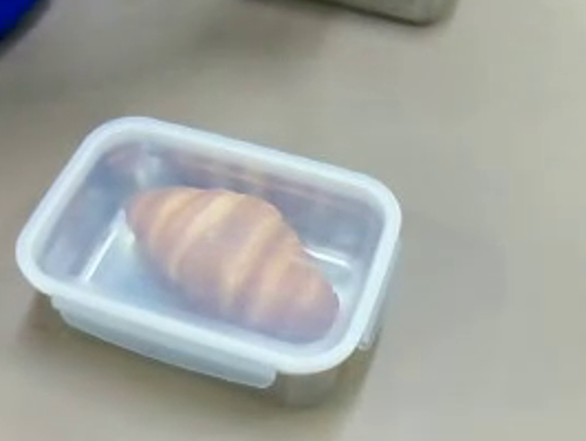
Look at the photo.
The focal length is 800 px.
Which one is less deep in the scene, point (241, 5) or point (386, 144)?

Point (386, 144).

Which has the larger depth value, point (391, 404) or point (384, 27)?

Point (384, 27).

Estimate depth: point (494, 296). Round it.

0.48 m.

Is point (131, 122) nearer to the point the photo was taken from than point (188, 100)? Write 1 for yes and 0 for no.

1

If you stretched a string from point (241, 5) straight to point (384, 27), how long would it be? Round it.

0.12 m.

